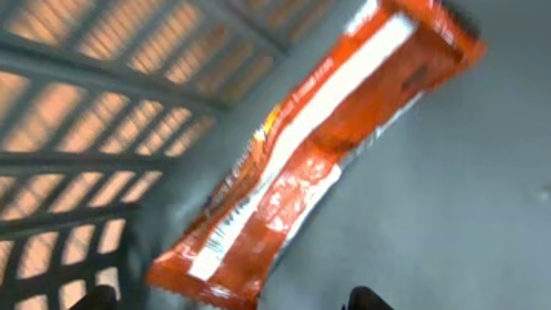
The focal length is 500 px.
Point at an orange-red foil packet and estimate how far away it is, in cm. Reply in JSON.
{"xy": [405, 45], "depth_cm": 20.2}
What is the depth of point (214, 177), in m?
0.243
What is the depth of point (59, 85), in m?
0.132
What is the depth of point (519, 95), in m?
0.204
